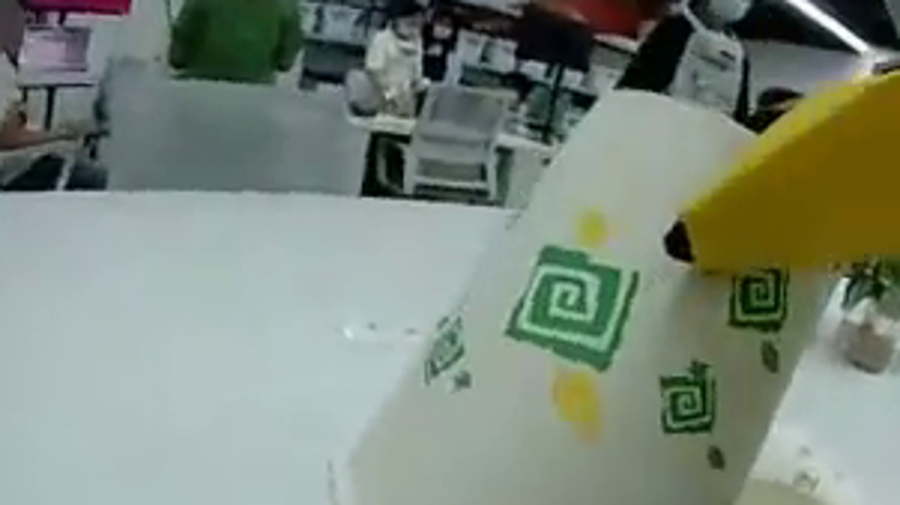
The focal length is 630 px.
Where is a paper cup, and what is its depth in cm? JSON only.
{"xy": [545, 476], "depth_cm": 8.4}
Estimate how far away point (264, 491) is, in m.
0.330
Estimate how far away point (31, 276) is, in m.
0.493
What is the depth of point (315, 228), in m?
0.846
